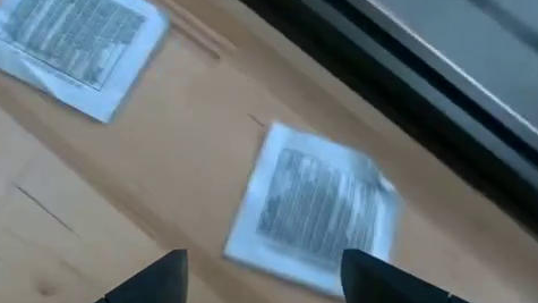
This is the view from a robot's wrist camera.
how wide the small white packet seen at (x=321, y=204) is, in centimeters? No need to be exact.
6
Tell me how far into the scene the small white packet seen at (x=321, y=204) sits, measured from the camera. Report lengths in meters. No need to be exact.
0.14
